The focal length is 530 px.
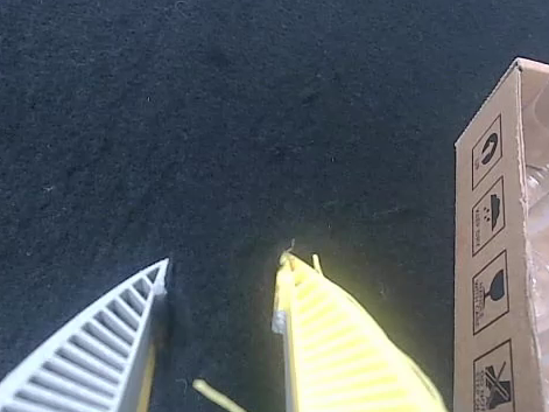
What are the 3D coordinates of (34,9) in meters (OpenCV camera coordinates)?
(-0.116, -0.095, 0.251)

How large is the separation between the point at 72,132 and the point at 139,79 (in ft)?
0.132

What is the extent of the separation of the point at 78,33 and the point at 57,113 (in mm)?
54

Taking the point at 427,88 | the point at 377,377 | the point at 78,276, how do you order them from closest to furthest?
the point at 377,377 < the point at 78,276 < the point at 427,88

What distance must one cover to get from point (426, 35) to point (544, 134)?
0.091 metres

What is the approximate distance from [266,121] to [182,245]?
7.0 cm

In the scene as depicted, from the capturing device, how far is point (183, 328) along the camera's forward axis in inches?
6.60

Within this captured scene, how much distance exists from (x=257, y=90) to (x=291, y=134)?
0.099ft

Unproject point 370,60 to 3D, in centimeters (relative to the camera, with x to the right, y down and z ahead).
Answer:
(4.5, -6.9, 25.4)

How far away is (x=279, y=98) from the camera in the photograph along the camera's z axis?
232mm

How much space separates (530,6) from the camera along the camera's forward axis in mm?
297

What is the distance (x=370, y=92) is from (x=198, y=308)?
0.129 meters

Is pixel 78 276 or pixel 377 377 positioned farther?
pixel 78 276

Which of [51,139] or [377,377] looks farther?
[51,139]

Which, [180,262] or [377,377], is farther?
[180,262]

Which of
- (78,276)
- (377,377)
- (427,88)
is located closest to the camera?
(377,377)

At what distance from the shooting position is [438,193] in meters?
0.209

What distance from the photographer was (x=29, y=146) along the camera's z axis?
0.201 meters

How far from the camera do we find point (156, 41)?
24.7 cm

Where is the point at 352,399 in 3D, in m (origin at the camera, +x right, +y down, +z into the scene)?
(0.013, 0.031, 0.086)

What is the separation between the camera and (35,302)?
16.4 cm

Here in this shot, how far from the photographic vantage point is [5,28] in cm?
24.1

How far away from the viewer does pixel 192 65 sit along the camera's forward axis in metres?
0.239
